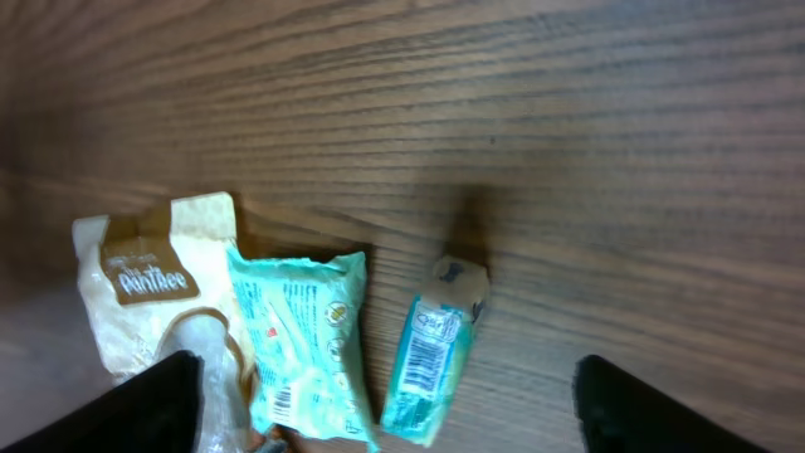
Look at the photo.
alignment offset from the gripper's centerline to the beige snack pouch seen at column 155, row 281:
left 0.161 m; down 0.073 m
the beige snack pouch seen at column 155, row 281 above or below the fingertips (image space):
above
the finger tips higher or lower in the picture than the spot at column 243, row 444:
higher
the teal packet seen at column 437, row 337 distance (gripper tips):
0.069 m
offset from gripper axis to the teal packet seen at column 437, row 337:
right 0.015 m; down 0.037 m
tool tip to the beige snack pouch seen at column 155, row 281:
0.233 m
